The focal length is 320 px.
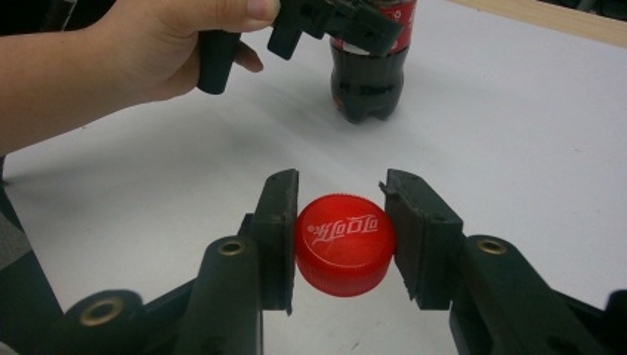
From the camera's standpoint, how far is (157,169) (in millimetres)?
281

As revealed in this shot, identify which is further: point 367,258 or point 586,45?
point 586,45

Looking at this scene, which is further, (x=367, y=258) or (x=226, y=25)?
(x=226, y=25)

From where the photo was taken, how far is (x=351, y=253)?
0.275 feet

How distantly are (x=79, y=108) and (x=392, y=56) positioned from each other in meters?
0.22

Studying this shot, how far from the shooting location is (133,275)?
8.85 inches

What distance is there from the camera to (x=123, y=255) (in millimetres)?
236

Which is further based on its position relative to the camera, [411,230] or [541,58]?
[541,58]

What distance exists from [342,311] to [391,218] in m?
0.12

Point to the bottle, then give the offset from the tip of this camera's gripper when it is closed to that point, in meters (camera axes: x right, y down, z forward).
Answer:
[365, 74], offset (0.031, -0.084, 0.132)

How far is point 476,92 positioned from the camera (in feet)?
0.98

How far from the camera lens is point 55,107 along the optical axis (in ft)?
0.68

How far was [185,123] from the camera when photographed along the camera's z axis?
0.31 meters

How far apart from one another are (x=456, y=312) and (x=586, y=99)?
30.8 cm

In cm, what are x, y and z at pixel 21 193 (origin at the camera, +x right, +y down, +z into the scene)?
(-25.7, 1.4, 28.2)

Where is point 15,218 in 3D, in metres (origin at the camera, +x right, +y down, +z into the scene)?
(-0.256, 0.035, 0.275)

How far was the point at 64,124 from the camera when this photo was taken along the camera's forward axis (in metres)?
0.22

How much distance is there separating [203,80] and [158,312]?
20.6cm

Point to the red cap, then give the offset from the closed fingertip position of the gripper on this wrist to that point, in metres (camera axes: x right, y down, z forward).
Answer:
(343, 243), offset (-0.001, 0.011, -0.026)
